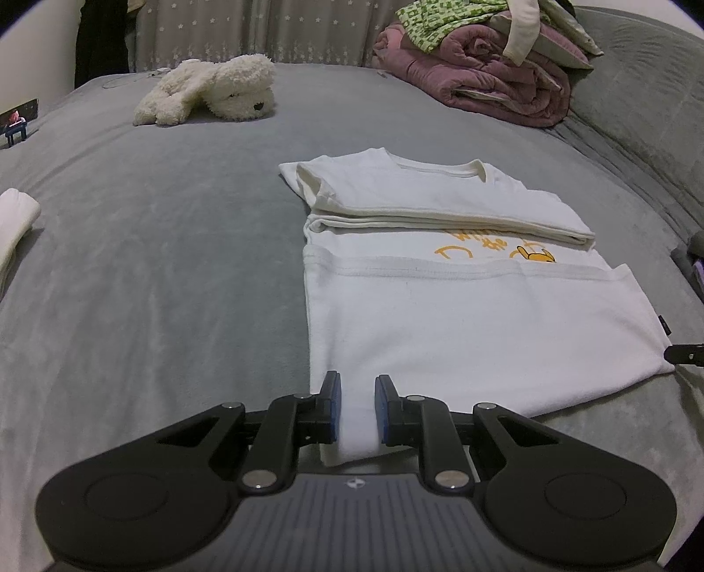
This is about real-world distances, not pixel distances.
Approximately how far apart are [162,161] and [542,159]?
0.717 metres

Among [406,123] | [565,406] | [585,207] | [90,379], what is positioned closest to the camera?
[90,379]

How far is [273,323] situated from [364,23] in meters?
2.487

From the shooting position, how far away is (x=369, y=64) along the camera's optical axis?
191.6 cm

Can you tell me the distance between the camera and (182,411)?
0.141 m

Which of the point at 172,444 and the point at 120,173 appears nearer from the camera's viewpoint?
the point at 172,444

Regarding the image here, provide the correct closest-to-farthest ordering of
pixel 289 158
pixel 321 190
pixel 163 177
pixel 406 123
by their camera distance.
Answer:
pixel 321 190, pixel 163 177, pixel 289 158, pixel 406 123

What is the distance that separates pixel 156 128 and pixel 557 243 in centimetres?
60.1

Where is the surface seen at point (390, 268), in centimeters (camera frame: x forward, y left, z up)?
(22.8, -2.5, 2.6)

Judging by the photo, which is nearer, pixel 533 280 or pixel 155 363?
pixel 155 363

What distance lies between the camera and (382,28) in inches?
67.17

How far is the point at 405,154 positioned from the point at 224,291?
13.47 inches

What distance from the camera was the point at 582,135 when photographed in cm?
78.6

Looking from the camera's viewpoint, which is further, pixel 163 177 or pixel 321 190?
pixel 163 177

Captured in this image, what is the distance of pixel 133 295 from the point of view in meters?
0.182

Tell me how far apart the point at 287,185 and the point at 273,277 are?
139 millimetres

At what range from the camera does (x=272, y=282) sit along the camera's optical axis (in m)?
0.212

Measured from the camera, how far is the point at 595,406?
179 mm

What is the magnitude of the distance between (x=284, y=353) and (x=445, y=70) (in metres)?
1.002

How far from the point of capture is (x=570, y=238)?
0.318 metres

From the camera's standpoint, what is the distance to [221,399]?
0.493 feet

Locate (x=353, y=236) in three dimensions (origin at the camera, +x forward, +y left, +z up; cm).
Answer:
(25.4, 0.2, 5.3)

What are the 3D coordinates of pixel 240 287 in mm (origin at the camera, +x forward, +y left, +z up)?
(204, 74, 11)
